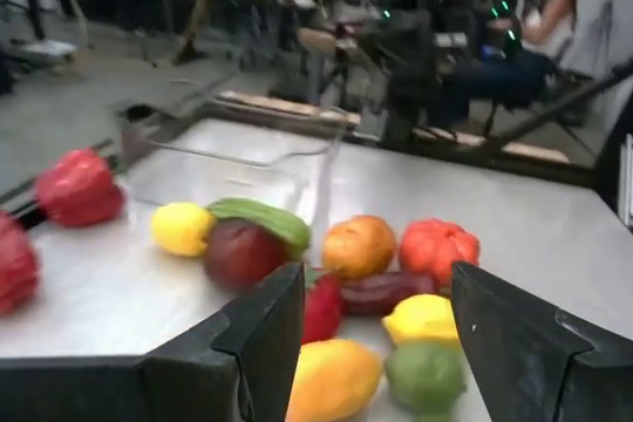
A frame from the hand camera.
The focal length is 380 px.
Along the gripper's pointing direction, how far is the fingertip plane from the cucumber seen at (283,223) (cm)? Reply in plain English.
The forward offset of the cucumber seen at (283,223) from the gripper's fingertips along the tool axis is 26.9 centimetres.
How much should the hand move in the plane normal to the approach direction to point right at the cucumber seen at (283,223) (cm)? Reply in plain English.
To line the gripper up with the cucumber seen at (283,223) in its own frame, it should move 7.3 centimetres left and 8.7 centimetres down.
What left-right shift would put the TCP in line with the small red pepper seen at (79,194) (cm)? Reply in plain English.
Compared with the fingertips, the small red pepper seen at (79,194) sits off to the side by 27.8 centimetres left.
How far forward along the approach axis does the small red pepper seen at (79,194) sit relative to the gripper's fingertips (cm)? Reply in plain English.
The small red pepper seen at (79,194) lies ahead of the gripper tips, along the gripper axis, by 26.7 centimetres.
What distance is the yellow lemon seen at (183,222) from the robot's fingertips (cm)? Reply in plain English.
The gap between the jaw tips and the yellow lemon seen at (183,222) is about 31.0 centimetres.
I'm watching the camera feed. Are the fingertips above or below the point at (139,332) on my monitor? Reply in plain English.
In the frame, the fingertips are above the point at (139,332).
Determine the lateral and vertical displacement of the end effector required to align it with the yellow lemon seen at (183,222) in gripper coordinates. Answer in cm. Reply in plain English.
To center the yellow lemon seen at (183,222) on the tool axis, the gripper moves 16.7 centimetres left and 7.8 centimetres down.
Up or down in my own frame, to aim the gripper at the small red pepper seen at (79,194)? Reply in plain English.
In the end effector's frame, the vertical direction toward the small red pepper seen at (79,194) is down.
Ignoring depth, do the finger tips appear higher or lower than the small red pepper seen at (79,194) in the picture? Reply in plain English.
The finger tips are lower in the picture.
